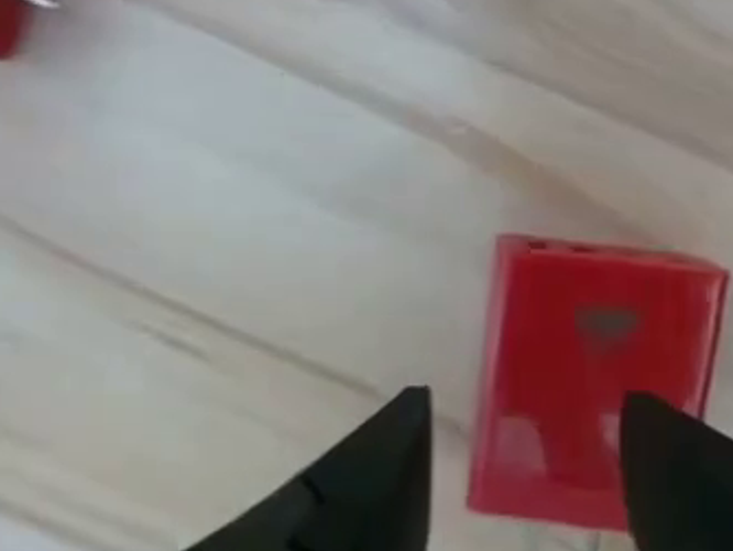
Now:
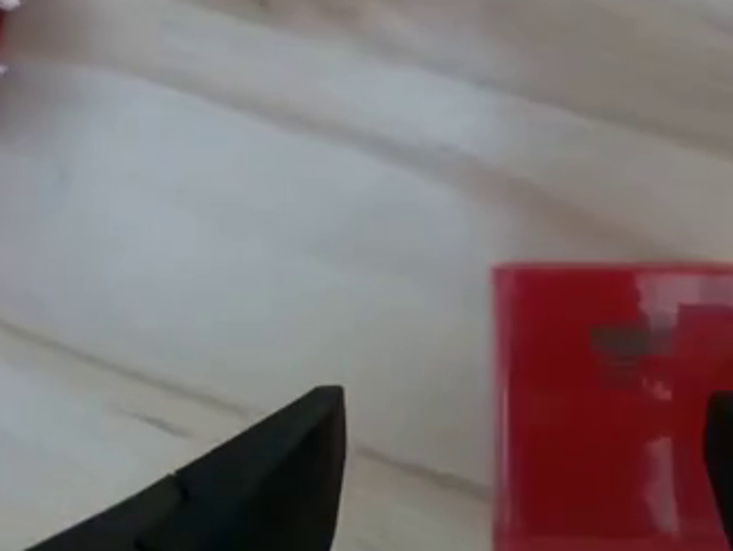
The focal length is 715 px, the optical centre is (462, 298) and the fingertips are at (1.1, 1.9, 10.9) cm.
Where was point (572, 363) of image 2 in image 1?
[555, 333]
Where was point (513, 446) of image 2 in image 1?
[497, 402]
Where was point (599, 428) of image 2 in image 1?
[573, 391]
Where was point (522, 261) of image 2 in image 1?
[523, 235]
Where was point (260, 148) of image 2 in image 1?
[285, 100]
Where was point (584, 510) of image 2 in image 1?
[552, 458]
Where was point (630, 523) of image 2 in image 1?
[583, 476]
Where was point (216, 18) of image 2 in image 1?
out of view
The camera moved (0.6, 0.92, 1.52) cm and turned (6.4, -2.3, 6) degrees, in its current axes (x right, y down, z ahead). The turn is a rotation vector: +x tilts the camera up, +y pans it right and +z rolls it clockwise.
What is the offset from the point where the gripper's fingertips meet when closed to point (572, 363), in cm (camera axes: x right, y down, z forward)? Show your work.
In image 1: (555, 333)
Lens distortion: small
Without the rotation = (555, 333) rotated by (-6.4, 2.3, -6) degrees = (593, 402)
Disparity in y = 402 - 363 = 39 px
Pixels from centre = 402 - 298 = 104 px
Depth = (focal length · move down - pixels from centre · move ahead) / disparity = (715 · 0.92 - 104 · 1.52) / 39 = (657.8 - 158.08) / 39 = 499.72 / 39 = 12.8 cm
Right of the camera = (x - centre x) · depth / focal length = (572 - 462) · 12.8 / 715 = 2.0 cm
Down from the camera = (y - centre y) · depth / focal length = (363 - 298) · 12.8 / 715 = 1.2 cm
Offset = (right, down, depth) - fingertips = (2.0, 1.2, 12.8) - (1.1, 1.9, 10.9) = (0.9, -0.7, 1.9) cm
Between the fingers? no
